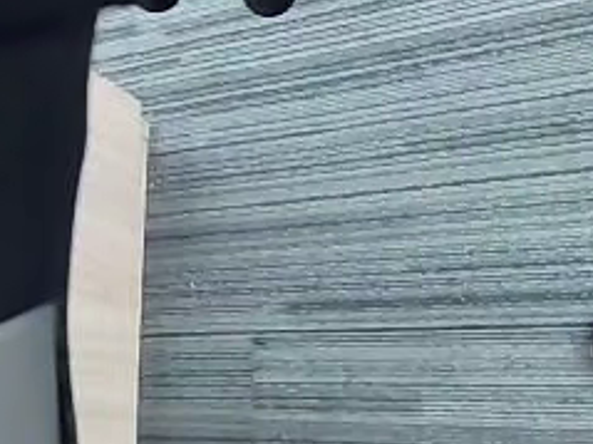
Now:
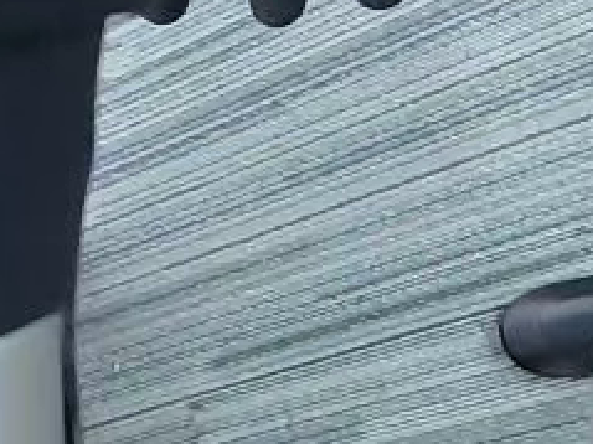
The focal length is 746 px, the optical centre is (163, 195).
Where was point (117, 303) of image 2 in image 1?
[205, 227]
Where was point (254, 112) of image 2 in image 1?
[391, 70]
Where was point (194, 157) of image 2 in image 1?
[317, 103]
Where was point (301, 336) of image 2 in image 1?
[381, 301]
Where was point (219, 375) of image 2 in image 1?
[289, 319]
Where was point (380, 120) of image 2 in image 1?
[522, 106]
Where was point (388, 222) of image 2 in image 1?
[501, 211]
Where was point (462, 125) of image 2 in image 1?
out of view
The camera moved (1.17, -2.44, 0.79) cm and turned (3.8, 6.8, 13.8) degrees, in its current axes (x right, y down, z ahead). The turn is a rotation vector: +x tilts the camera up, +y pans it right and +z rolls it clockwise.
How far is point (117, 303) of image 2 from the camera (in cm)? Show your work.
Match in image 1: (205, 227)
Lens distortion: small
With the camera's turn undone = (205, 227) rotated by (-3.8, -6.8, -13.8) degrees = (130, 276)
Shift in y = 276 - 303 = -27 px
Pixels from centre = 276 - 195 = 81 px
Depth = (focal length · move down - pixels from centre · move ahead) / shift = (746 · (-2.44) - 81 · 0.79) / (-27) = (-1820.24 - 63.99) / (-27) = -1884.23 / (-27) = 69.8 cm
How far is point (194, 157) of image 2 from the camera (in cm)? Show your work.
Match in image 1: (317, 103)
Lens distortion: small
With the camera's turn undone = (317, 103) rotated by (-3.8, -6.8, -13.8) degrees = (207, 131)
Shift in y = 131 - 157 = -26 px
Pixels from centre = 131 - 195 = -64 px
Depth = (focal length · move down - pixels from centre · move ahead) / shift = (746 · (-2.44) - (-64) · 0.79) / (-26) = (-1820.24 - (-50.56)) / (-26) = -1769.68 / (-26) = 68.1 cm
